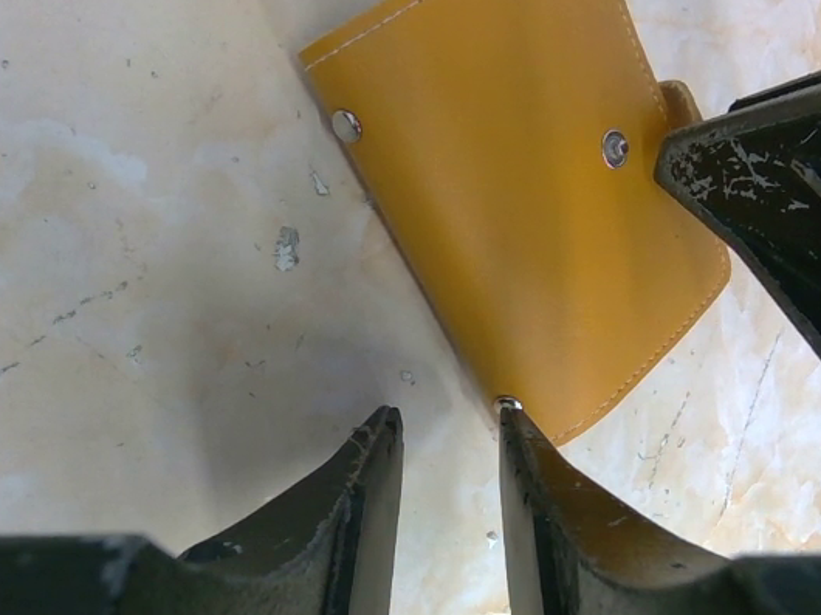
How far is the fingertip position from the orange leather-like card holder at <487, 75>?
7.6 centimetres.
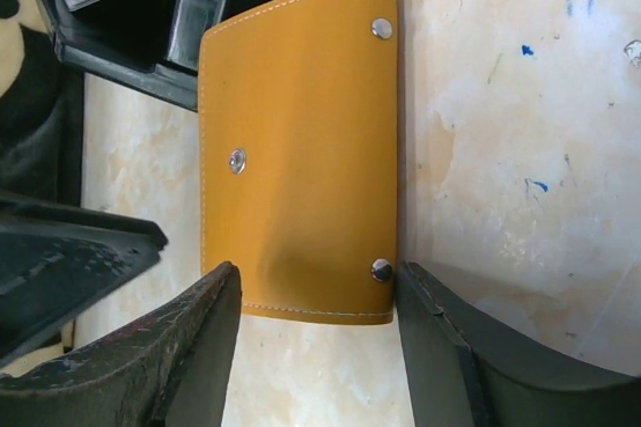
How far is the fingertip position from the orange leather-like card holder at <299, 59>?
6.6 centimetres.
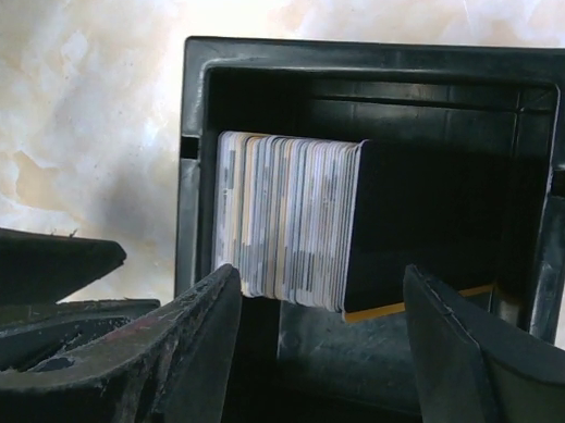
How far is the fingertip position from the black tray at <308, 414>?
10.4 centimetres.
